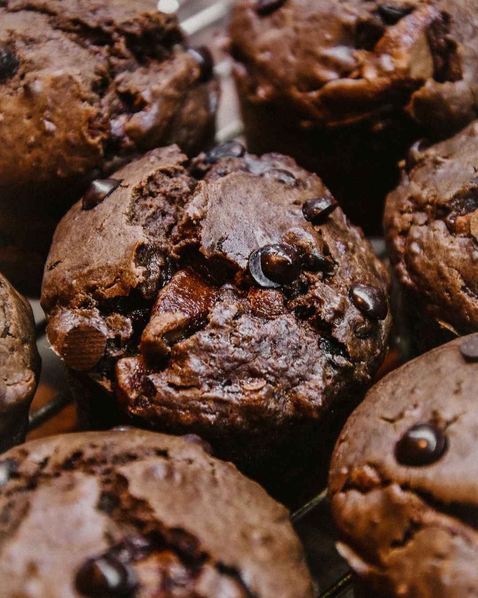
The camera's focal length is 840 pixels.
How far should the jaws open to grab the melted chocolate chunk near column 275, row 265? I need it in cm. 1.0 cm
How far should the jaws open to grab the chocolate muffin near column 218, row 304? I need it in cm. 7.1 cm
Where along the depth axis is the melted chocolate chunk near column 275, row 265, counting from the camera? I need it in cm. 17.0 cm
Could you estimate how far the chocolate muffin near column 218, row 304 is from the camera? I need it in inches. 6.7 in
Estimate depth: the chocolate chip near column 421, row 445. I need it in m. 0.147 m
